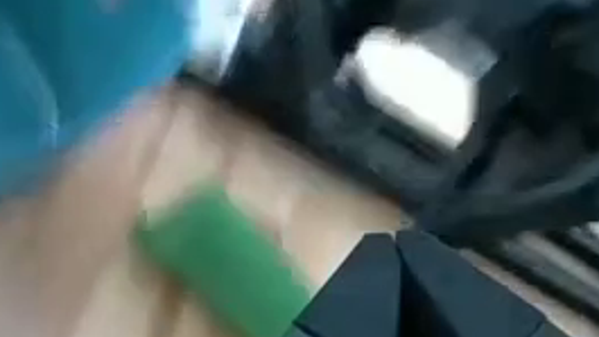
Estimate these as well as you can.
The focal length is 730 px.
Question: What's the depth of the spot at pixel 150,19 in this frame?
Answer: About 32.8 centimetres.

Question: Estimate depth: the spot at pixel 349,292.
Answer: About 8.2 centimetres.

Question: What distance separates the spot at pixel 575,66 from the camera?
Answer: About 26.9 centimetres.

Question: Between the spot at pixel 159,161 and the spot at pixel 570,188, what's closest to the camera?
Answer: The spot at pixel 570,188.

